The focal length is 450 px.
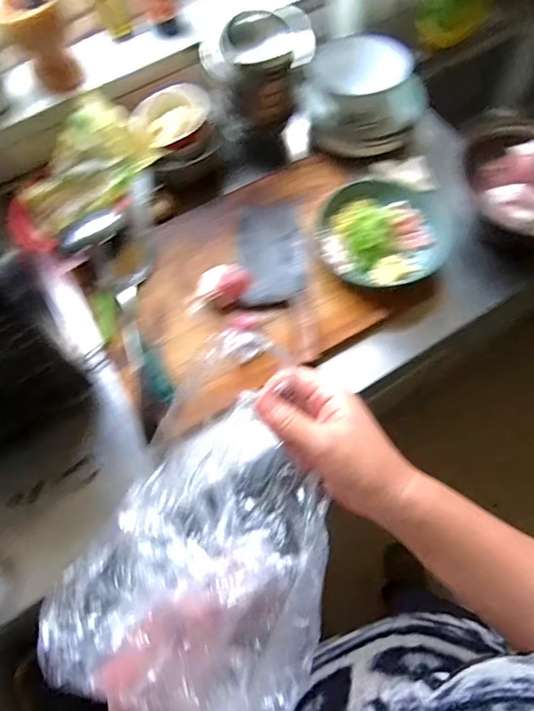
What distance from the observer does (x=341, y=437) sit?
31.9 centimetres

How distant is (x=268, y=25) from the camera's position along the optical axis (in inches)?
25.94

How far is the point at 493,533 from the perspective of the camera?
31.9 cm

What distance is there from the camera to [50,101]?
2.276ft

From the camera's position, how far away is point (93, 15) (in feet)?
2.269

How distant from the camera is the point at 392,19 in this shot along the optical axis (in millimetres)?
844

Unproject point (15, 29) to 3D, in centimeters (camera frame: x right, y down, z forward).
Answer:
(-33.7, -43.8, 60.2)

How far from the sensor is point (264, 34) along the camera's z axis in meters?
0.661

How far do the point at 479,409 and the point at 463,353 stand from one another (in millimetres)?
261

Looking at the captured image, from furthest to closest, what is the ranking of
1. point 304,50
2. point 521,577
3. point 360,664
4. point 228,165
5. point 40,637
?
point 228,165 → point 304,50 → point 360,664 → point 521,577 → point 40,637

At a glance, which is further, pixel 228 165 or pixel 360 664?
pixel 228 165

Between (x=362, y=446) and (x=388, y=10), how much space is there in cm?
88.4

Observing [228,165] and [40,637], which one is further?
[228,165]

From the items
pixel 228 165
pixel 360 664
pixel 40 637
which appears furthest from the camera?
pixel 228 165

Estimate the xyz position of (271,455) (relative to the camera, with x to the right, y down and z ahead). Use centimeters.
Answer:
(0.4, 7.6, 34.0)

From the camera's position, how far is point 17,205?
662 mm

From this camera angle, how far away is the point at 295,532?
0.319 m

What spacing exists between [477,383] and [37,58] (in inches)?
70.87

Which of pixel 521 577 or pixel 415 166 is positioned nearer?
pixel 521 577

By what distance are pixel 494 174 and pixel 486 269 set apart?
0.490ft

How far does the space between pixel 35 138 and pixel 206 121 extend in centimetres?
25.4

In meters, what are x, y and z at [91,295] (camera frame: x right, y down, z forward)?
(-0.255, -0.087, 0.654)

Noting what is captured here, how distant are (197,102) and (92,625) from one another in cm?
71.2
